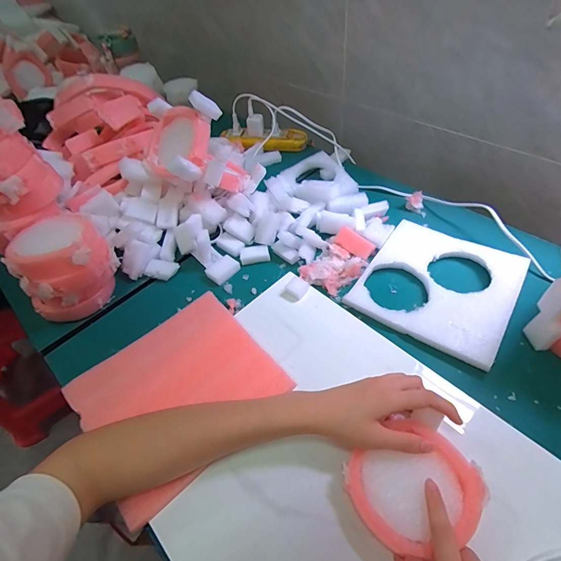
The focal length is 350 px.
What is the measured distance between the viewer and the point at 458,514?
0.276 meters

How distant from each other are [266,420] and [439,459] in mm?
155

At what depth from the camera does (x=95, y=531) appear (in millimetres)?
904

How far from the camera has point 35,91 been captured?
80.4 centimetres

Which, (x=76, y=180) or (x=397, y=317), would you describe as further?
(x=76, y=180)

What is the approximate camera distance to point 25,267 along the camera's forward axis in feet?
1.325

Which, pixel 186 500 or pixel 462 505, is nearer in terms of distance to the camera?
pixel 462 505

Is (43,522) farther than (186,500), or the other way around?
(186,500)

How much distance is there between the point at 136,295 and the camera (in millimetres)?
508

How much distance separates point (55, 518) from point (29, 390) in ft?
4.371

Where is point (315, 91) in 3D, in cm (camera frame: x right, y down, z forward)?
(8.2, -43.9, 81.0)

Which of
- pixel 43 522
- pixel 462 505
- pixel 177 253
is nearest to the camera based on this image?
pixel 43 522

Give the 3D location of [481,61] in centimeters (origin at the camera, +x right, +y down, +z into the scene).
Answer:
(31.1, -34.0, 54.1)

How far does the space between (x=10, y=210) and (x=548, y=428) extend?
0.660 m

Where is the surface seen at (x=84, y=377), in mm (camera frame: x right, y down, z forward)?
(-222, 109, 395)

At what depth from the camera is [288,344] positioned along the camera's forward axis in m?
0.419

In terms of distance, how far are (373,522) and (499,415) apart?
17.8 cm

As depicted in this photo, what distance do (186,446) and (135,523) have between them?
8.8cm

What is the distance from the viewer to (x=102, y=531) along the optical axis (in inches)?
35.88

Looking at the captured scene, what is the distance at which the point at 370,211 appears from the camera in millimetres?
545

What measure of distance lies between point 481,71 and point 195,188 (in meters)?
0.487

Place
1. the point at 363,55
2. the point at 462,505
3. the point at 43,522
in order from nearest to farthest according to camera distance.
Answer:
the point at 43,522, the point at 462,505, the point at 363,55

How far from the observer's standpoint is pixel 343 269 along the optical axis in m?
0.477
